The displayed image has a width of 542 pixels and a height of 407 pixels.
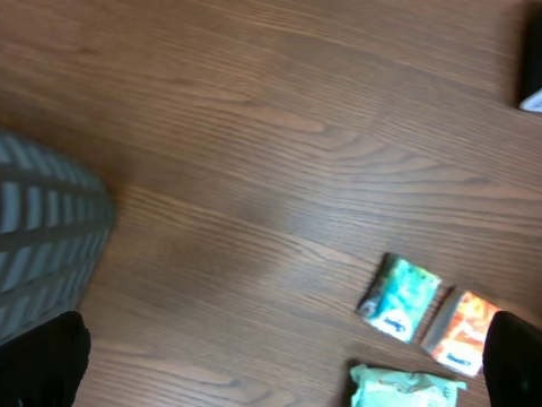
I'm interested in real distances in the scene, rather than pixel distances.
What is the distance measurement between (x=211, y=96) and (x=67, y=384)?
338 millimetres

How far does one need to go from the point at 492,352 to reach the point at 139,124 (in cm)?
37.1

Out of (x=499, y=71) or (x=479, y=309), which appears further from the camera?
(x=499, y=71)

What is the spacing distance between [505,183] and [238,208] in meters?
0.288

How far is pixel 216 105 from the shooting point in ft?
1.274

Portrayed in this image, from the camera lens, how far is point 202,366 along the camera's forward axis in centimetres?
38.1

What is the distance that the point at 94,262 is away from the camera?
353 mm

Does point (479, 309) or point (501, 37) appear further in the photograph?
point (501, 37)

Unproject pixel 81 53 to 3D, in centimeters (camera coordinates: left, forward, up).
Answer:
(20.1, 38.5, 15.9)

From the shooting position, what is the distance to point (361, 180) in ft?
1.282

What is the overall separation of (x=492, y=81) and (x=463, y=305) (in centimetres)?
24.1

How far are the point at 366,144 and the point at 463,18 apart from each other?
0.176m

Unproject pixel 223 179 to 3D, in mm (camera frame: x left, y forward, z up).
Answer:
(51, 387, 26)

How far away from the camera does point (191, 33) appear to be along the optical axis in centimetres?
39.0

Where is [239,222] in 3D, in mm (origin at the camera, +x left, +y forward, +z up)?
(33, 386, -19)

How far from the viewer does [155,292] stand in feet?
1.253

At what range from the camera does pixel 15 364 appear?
0.233 feet

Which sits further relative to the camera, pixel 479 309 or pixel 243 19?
pixel 243 19

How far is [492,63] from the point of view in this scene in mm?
398

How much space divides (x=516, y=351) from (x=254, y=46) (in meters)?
0.374

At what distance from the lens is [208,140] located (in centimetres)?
38.7
